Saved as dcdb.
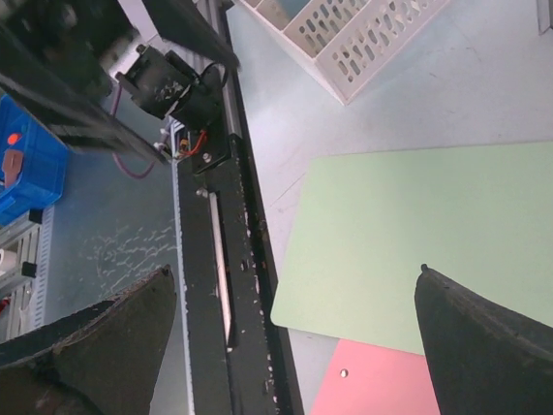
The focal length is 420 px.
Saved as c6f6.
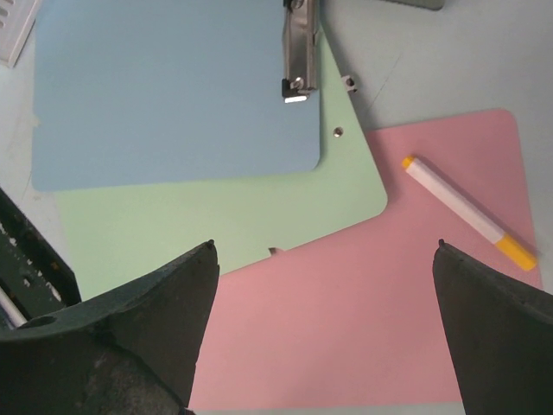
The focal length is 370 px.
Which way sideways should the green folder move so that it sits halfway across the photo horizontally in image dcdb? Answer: left
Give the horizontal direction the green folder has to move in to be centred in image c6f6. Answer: right
